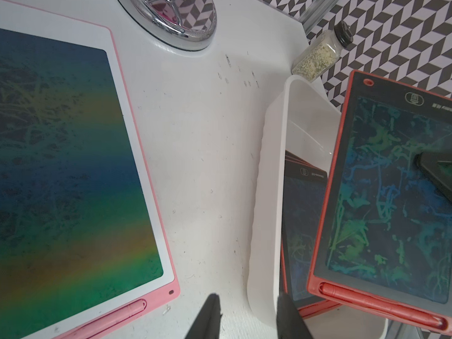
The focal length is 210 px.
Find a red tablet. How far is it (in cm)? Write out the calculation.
Position in the image: (388, 253)
Edge pixels: (380, 315), (425, 91)
Span in the image = √((425 - 380)² + (315 - 91)²) = 228 px
True span ≈ 21.1 cm
Depth = focal length · true span / span in the image = 210 · 21.1 / 228 = 19.4 cm
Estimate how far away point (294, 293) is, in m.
0.274
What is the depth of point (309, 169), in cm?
36.8
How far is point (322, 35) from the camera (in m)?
0.419
